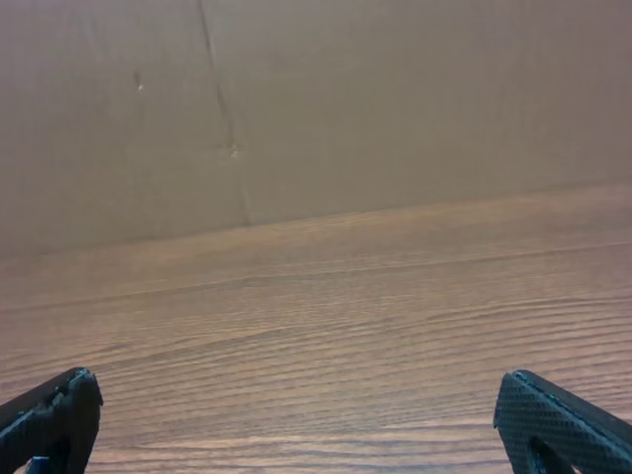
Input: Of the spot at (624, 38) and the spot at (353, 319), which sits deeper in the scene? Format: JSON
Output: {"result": "spot at (624, 38)"}
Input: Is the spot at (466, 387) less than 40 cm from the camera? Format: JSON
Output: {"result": true}
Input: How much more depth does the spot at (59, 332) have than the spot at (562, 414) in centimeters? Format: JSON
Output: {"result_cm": 37.7}
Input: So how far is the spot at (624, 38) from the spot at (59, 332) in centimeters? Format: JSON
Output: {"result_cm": 75.4}
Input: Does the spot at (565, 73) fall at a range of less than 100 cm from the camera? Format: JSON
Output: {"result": true}
